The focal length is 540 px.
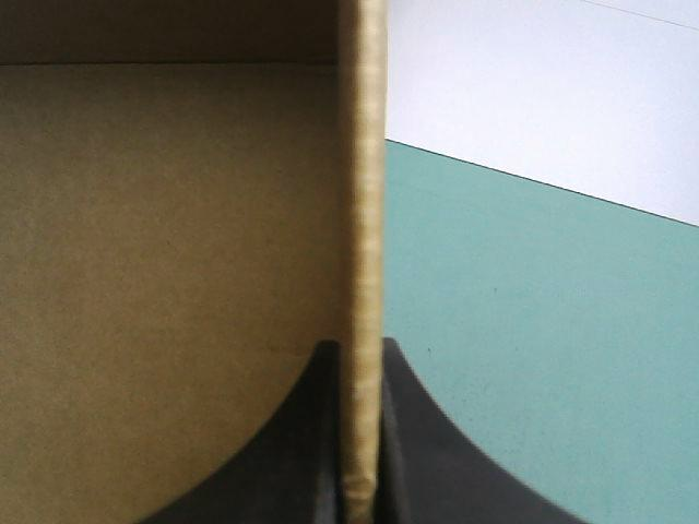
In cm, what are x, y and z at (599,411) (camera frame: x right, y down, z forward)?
(20.7, 14.5, 45.1)

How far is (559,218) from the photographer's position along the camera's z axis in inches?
21.75

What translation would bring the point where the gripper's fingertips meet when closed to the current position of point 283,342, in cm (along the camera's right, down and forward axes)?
(-2.3, 0.3, 5.7)

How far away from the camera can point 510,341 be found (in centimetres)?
47.6

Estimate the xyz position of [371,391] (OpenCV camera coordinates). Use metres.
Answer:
(0.003, 0.023, 0.081)

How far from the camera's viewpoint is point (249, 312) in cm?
17.9

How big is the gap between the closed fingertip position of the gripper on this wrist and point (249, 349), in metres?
0.067

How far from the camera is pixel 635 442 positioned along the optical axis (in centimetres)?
44.0

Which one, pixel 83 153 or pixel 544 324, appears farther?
pixel 544 324

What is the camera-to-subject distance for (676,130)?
62.7 centimetres

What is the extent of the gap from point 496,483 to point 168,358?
0.453 feet

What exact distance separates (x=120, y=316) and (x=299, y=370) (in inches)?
2.47

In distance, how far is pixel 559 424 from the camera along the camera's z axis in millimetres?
442

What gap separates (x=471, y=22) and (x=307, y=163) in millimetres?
589

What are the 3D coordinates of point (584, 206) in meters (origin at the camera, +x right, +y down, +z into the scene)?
(0.245, -0.031, 0.563)

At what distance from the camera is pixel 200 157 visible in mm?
177

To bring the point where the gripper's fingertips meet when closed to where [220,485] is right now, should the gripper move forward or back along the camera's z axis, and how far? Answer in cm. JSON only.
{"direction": "back", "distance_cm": 5.5}

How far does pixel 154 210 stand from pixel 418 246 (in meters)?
0.365

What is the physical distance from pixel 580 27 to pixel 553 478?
0.553 metres

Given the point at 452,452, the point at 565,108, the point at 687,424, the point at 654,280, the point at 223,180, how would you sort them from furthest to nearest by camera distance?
the point at 565,108 → the point at 654,280 → the point at 687,424 → the point at 223,180 → the point at 452,452

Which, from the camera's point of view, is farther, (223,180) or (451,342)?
(451,342)

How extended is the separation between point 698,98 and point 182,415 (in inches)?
27.99

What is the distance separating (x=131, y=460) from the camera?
0.604ft

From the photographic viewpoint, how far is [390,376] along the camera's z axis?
0.099 metres

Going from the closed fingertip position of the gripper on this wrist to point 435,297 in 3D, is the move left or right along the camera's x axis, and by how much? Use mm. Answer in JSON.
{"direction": "right", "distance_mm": 77}

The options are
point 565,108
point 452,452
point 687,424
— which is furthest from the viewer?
point 565,108

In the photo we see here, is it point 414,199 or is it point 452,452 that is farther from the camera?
point 414,199
